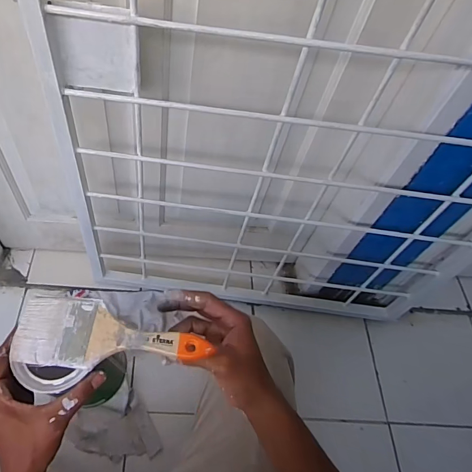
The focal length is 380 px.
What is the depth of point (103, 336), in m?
0.394
